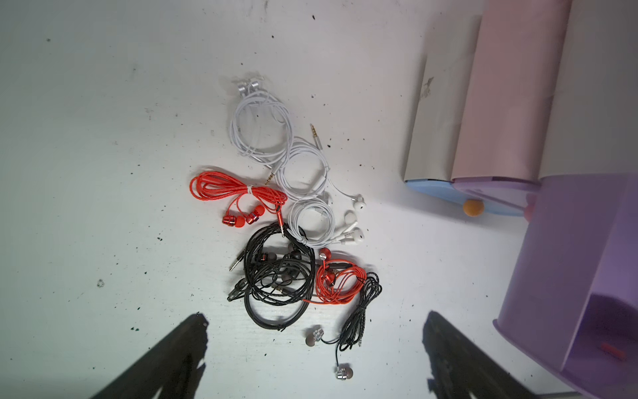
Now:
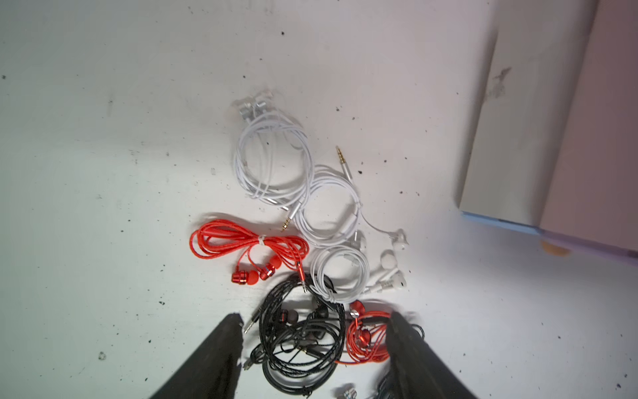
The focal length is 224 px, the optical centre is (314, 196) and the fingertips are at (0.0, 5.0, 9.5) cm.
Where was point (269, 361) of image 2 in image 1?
[251, 292]
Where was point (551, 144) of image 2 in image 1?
[455, 123]
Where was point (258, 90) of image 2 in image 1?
[251, 75]
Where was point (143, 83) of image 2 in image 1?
[161, 59]
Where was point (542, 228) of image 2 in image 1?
[452, 178]
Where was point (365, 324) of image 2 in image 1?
[331, 268]
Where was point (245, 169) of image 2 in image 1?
[239, 133]
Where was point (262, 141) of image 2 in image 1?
[253, 113]
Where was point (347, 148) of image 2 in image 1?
[319, 126]
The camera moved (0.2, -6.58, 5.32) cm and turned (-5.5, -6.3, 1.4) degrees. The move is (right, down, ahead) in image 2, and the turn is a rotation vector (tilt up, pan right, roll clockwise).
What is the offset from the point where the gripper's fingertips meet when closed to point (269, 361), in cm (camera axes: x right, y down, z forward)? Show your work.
Same point in image 1: (251, 292)
Lens distortion: small
Corrected for the turn = (251, 292) rotated by (5.5, 6.3, -1.4) degrees = (281, 267)
Parallax in y = 267 − 361 = -94 px
Pixels from centre = 267 − 196 = 71 px
Depth = (focal length × move down − pixels from centre × move ahead) / parallax = (224 × (-6.58) − 71 × 5.32) / (-94) = (-1473.92 − 377.72) / (-94) = -1851.64 / (-94) = 19.7 cm
Right of the camera ≈ -4.0 cm
Down from the camera ≈ 13.6 cm
From the fingertips = (right, down, depth) − fingertips = (-4.0, 13.6, 19.7) − (0.0, 5.0, 9.5) = (-4.0, 8.6, 10.2) cm
Between the fingers? no
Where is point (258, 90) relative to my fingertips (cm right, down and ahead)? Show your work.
Same point in image 1: (251, 75)
Lens distortion: small, but non-square pixels can throw off triangulation
Estimated depth ≈ 19.6 cm
Right of the camera ≈ -5.0 cm
Down from the camera ≈ -8.7 cm
From the fingertips = (right, down, depth) − fingertips = (-5.0, -8.7, 19.6) − (0.0, 5.0, 9.5) = (-5.0, -13.7, 10.1) cm
Between the fingers? no
